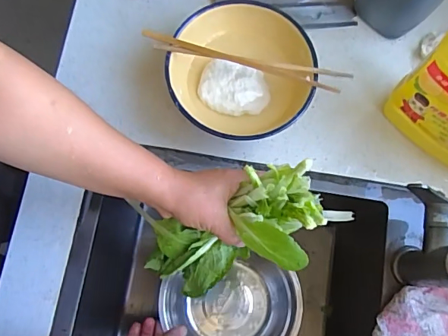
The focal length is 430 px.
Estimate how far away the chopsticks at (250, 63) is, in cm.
48.7
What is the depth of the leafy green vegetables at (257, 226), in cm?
45.3
